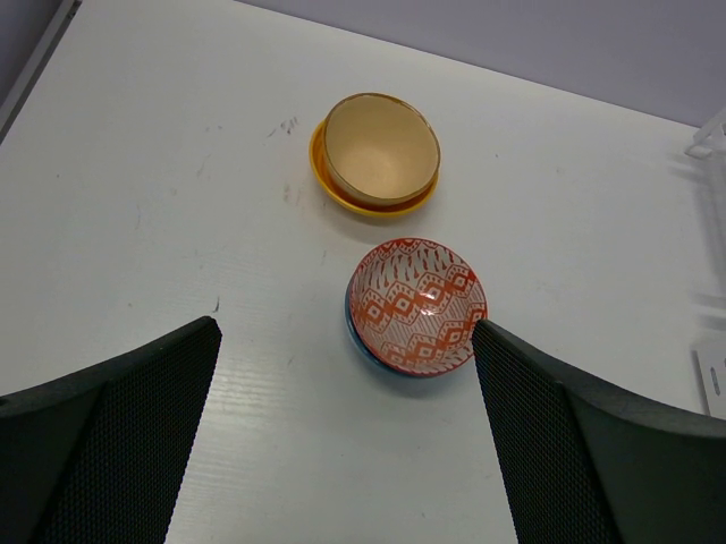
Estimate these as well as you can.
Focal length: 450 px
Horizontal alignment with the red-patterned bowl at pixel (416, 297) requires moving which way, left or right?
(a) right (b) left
a
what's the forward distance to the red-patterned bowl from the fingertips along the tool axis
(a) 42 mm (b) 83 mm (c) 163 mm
c
